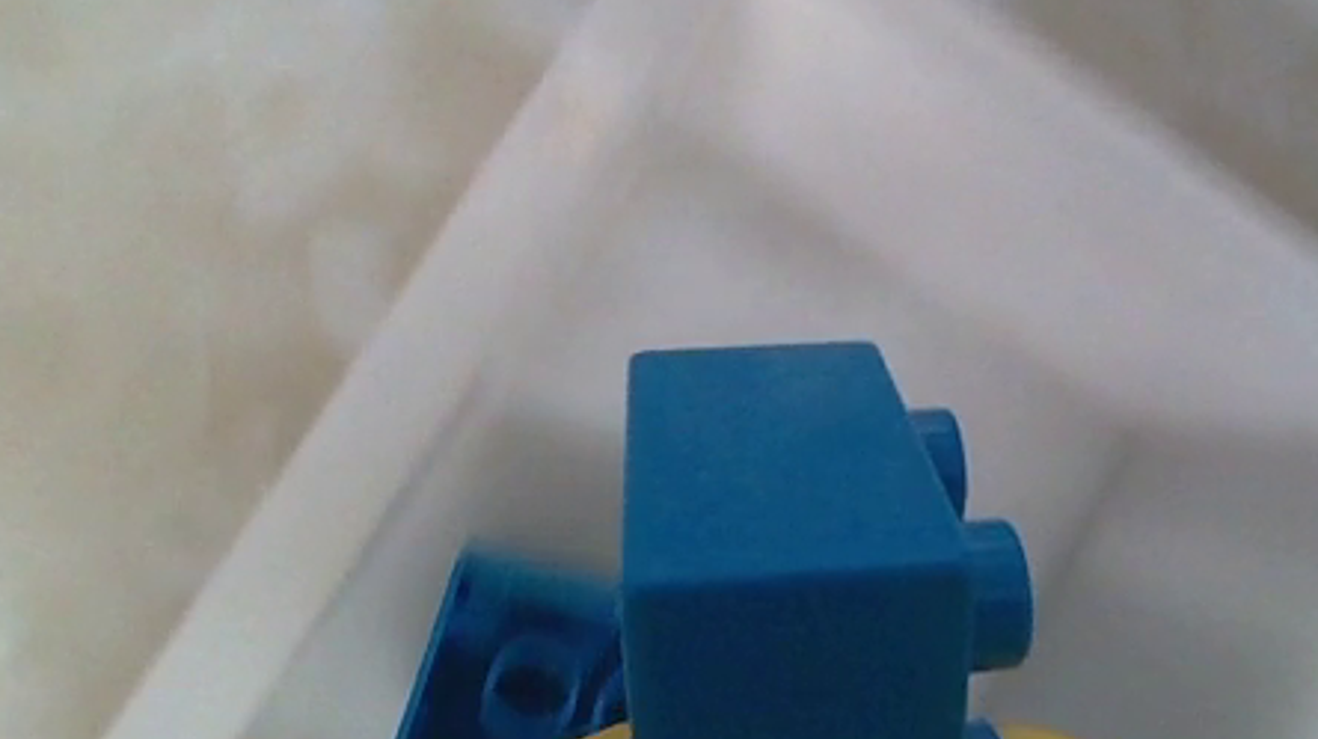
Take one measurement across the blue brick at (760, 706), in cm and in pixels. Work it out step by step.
True size ≈ 1.9 cm
Opposite edges: (627, 706), (966, 706)
Size in pixels = 966 - 627 = 339 px
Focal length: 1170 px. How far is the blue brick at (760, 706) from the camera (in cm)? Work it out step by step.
Depth = focal length × true size / size in pixels = 1170 × 1.9 / 339 = 6.6 cm
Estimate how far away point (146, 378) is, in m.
0.178
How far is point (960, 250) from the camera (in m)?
0.175
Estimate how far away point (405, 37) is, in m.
0.187
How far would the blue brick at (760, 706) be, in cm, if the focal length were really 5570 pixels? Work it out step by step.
Depth = focal length × true size / size in pixels = 5570 × 1.9 / 339 = 31.2 cm
